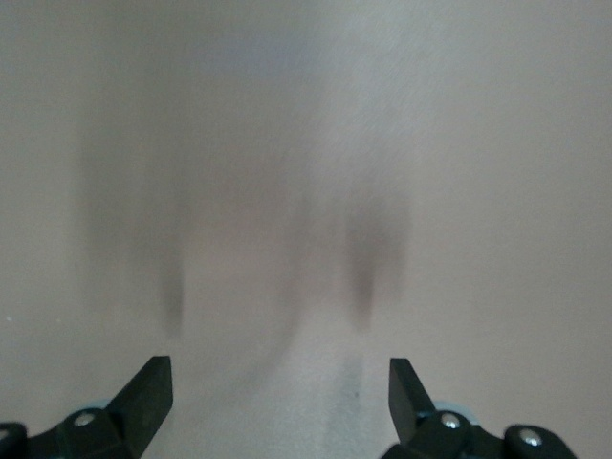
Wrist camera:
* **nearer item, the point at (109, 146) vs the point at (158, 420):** point at (158, 420)
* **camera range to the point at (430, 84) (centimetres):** 18.4
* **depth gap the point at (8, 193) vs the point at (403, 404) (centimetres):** 4.8
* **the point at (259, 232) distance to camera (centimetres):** 18.1
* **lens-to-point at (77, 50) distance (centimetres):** 17.3
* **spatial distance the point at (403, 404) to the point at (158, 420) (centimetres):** 8.9
